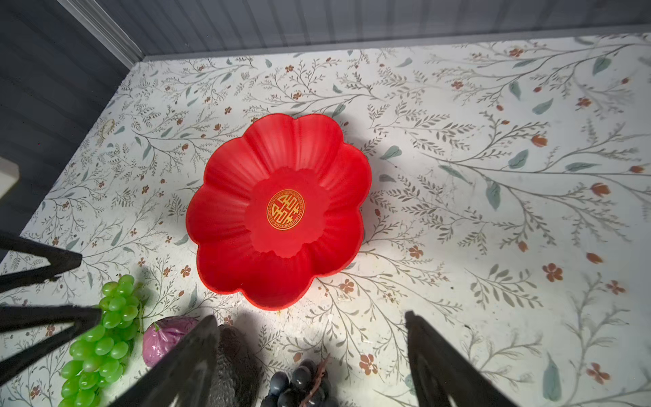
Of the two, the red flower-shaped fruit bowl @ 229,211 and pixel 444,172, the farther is the red flower-shaped fruit bowl @ 229,211.
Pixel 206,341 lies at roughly 8.3 cm from the camera.
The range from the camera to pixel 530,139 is 28.5 cm.
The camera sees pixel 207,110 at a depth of 47.5 cm.
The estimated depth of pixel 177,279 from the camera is 34.5 cm.
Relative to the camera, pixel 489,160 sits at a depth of 28.9 cm.
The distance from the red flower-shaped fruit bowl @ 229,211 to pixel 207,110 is 24.7 cm.
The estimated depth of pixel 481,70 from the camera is 34.0 cm.
